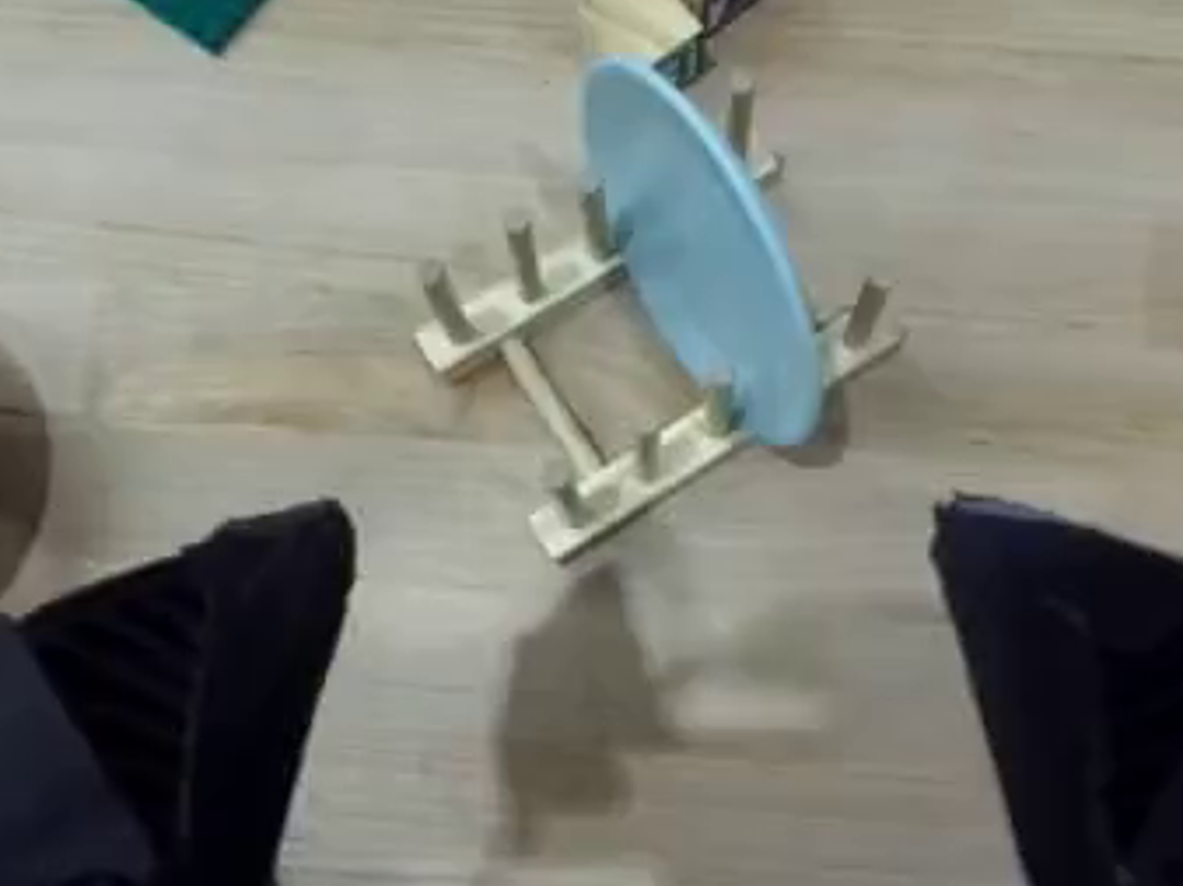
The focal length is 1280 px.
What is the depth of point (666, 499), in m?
0.397
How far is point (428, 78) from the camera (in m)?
0.432
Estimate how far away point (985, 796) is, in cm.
37.5
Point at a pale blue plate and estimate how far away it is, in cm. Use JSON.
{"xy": [694, 218], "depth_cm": 33.9}
